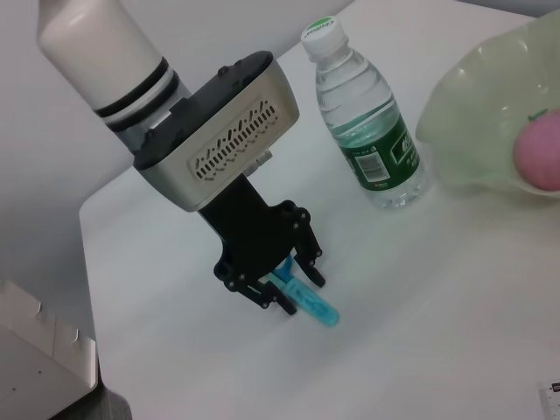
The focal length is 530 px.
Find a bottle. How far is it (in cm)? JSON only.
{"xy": [367, 118], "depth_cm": 42.5}
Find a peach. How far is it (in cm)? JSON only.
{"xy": [538, 155], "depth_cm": 38.8}
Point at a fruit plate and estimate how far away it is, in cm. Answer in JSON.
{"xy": [472, 115], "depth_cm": 48.3}
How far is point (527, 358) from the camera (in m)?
0.338
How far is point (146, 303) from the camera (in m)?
0.573
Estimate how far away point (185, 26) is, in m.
0.799
